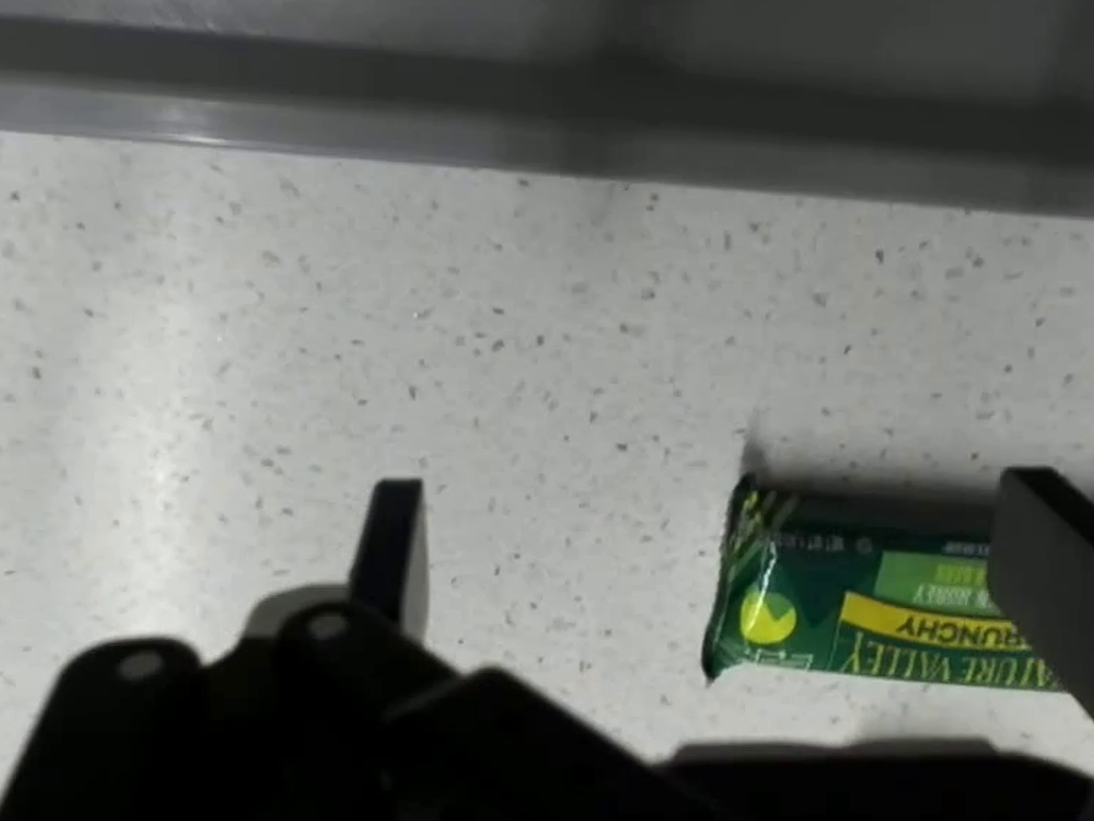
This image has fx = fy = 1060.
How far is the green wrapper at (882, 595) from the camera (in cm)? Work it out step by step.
Real size ≈ 4.2 cm
Endpoints: (880, 677), (886, 503)
Apparent size = √((886 − 880)² + (677 − 503)²) = 174 px
Distance = focal length × real size ÷ apparent size = 1060 × 4.2 ÷ 174 = 25.6 cm
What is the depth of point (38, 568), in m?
0.269
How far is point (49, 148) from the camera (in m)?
0.229
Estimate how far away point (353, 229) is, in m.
0.237
